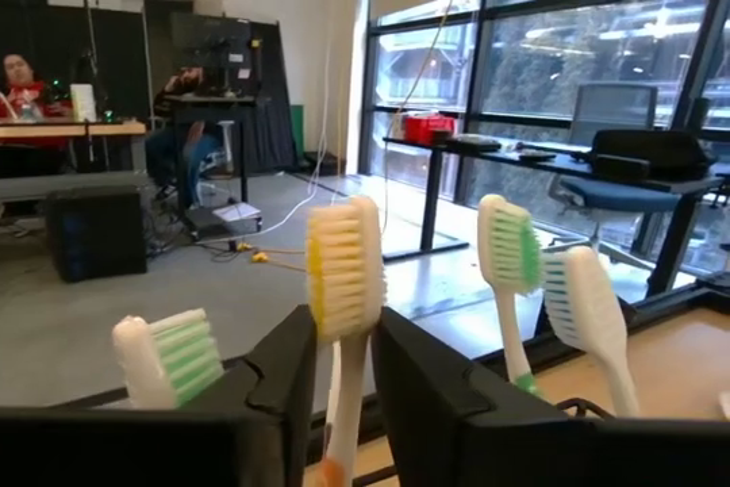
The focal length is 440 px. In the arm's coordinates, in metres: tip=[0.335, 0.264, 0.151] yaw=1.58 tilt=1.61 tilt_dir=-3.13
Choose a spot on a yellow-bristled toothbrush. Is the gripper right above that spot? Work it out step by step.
Yellow-bristled toothbrush: pixel (345, 290)
Going straight down, the gripper lands at: (341, 324)
Error right in the image ≈ -0.001 m
Error up in the image ≈ -0.009 m, ignoring height (the point only appears above the landing spot because of the viewpoint)
Image right, in the arm's axes = (cos(yaw), sin(yaw)) = (cos(1.58), sin(1.58)) = (-0.009, 1.000)
Image up, in the arm's axes = (-sin(yaw), cos(yaw)) = (-1.000, -0.009)
Move = error right × image right + error up × image up = -0.001 × (-0.009, 1.000) + (-0.009) × (-1.000, -0.009) = (0.009, -0.001) m
Target = tip + move = (0.335, 0.264) + (0.009, -0.001) = (0.344, 0.263) m
Distance to move = √(0.009² + (-0.001)²) = 0.009 m
Lined up (within 0.02 m)? 0.009 < 0.02, so yes
